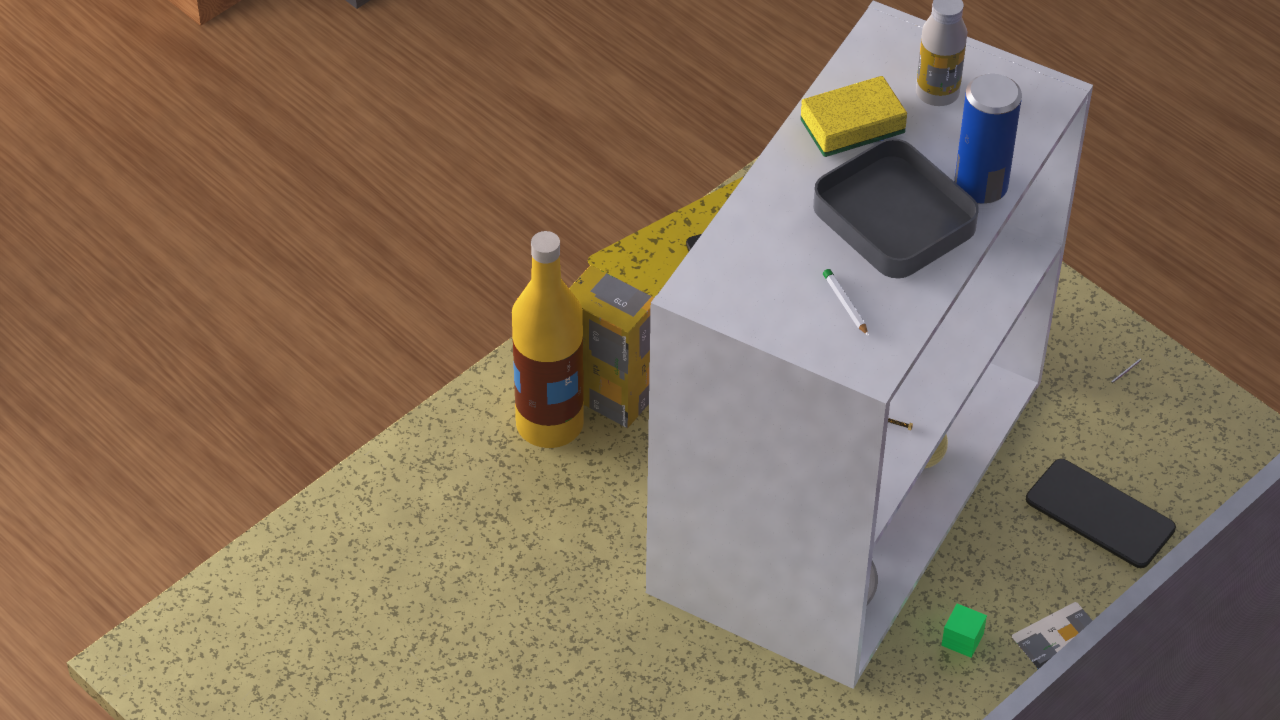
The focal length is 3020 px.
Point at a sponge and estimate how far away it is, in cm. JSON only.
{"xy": [853, 116], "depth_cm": 298.2}
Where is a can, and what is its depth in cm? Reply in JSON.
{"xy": [988, 137], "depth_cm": 287.2}
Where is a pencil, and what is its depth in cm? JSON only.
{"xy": [845, 300], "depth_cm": 285.7}
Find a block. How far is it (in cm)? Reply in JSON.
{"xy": [964, 630], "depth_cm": 316.3}
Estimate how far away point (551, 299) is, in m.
3.191
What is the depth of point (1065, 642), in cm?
319.5
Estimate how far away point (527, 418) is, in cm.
332.8
